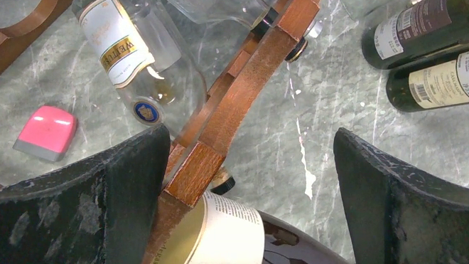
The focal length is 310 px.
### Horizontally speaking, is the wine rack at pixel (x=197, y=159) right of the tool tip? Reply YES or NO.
NO

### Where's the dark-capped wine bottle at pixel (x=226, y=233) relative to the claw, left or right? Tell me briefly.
Left, that's it.

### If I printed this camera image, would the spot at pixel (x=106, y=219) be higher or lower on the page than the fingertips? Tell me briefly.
The spot at pixel (x=106, y=219) is lower in the camera image.

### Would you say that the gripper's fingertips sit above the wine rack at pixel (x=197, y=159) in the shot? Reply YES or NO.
YES.

